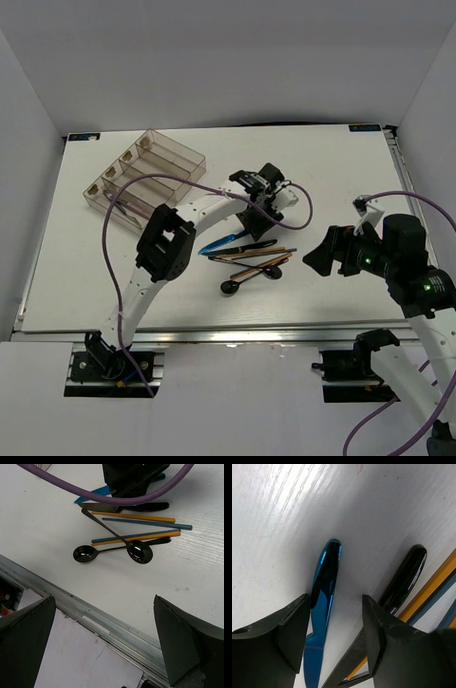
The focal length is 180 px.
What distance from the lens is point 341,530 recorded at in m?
0.119

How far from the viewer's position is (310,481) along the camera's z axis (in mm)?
104

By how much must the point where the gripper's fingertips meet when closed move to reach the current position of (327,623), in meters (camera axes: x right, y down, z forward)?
(-0.008, 0.023, 0.010)

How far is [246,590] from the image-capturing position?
14.6 centimetres

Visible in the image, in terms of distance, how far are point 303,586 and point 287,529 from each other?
4.6 cm

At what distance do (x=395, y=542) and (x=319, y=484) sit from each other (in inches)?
2.34

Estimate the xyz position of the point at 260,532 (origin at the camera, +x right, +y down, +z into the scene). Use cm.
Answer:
(-5.5, -2.9, 12.0)

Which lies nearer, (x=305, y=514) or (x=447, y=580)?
(x=305, y=514)

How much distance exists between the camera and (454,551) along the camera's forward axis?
124 millimetres

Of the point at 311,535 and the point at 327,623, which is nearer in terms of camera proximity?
the point at 311,535

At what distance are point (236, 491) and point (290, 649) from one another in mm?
96

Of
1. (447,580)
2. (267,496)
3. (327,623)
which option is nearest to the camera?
(267,496)

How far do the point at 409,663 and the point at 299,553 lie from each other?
10.0 cm

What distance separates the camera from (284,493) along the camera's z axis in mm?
107

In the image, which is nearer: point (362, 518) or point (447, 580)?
point (362, 518)

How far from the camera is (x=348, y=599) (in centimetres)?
14.9

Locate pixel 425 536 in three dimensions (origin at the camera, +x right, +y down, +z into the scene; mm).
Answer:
(53, -26, 120)

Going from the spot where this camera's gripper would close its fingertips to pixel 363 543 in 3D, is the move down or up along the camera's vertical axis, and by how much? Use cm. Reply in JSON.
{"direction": "up", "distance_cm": 4.0}

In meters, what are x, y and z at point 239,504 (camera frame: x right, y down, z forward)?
(-0.064, -0.044, 0.111)

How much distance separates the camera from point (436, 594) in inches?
5.62

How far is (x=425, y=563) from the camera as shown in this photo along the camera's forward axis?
5.14 inches

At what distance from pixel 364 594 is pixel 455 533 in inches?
2.93

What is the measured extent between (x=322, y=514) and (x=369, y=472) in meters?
0.035

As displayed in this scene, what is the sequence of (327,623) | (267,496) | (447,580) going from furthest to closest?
(327,623) → (447,580) → (267,496)

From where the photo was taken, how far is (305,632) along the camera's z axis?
0.424ft

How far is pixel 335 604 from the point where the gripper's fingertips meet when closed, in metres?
0.006

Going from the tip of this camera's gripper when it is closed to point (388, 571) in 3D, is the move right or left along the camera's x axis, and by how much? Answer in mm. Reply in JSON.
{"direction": "right", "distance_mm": 39}
